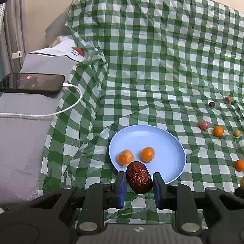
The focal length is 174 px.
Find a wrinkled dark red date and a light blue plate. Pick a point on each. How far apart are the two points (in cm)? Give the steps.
Wrinkled dark red date: at (139, 177), depth ≈ 13.9 cm
Light blue plate: at (169, 150), depth ≈ 47.9 cm
Gap across the image ≈ 8.2 cm
Depth gap = 47.9 - 13.9 = 34.0 cm
Total distance = √(gap across the image² + depth gap²) = √(8.2² + 34.0²) = 35.0 cm
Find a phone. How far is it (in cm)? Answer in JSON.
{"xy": [31, 83], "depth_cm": 33.0}
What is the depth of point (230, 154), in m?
0.510
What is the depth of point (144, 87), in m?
0.707
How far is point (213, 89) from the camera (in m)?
0.746
